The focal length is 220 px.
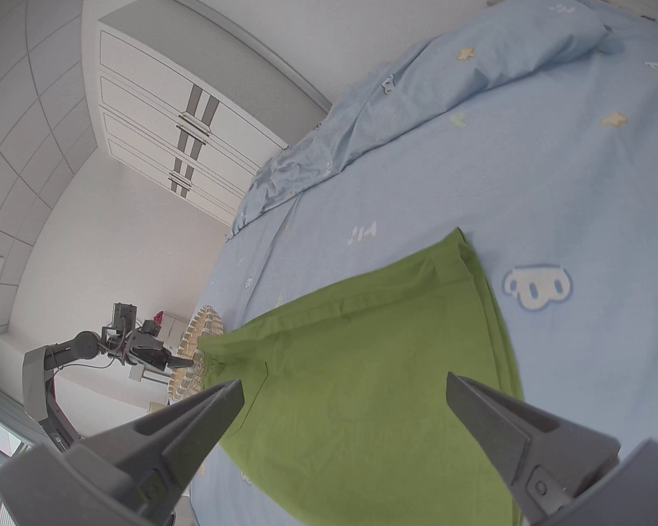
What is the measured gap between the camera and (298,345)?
264 mm

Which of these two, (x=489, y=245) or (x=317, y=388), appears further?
(x=317, y=388)

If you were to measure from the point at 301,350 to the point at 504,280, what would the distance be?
0.752ft

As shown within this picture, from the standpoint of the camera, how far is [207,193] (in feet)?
6.221

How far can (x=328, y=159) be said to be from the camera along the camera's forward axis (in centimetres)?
50.9

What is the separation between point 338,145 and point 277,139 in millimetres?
874

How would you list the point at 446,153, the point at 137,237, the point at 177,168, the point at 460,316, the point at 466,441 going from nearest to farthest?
1. the point at 466,441
2. the point at 460,316
3. the point at 446,153
4. the point at 177,168
5. the point at 137,237

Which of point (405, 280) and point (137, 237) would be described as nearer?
point (405, 280)

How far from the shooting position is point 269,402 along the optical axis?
253 millimetres

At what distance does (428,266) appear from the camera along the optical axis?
0.584 feet

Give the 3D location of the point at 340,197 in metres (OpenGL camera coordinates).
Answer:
(0.023, 0.127, -0.421)

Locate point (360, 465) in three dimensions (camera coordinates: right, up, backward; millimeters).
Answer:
(24, -166, -137)

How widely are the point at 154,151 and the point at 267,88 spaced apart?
1163 millimetres

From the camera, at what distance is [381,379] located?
0.562ft

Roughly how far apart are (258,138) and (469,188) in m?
1.308

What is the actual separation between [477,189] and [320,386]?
10.61 inches

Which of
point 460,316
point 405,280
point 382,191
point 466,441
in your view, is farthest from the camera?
point 382,191

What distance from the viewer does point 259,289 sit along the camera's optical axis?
19.78 inches

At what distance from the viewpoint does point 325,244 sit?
0.373 metres

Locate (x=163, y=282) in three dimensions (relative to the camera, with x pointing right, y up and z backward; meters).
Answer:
(-2.420, -0.254, -2.758)

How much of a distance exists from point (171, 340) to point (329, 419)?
11.424 feet

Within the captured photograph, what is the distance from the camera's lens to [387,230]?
0.904 ft

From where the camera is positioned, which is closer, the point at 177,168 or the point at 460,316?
the point at 460,316
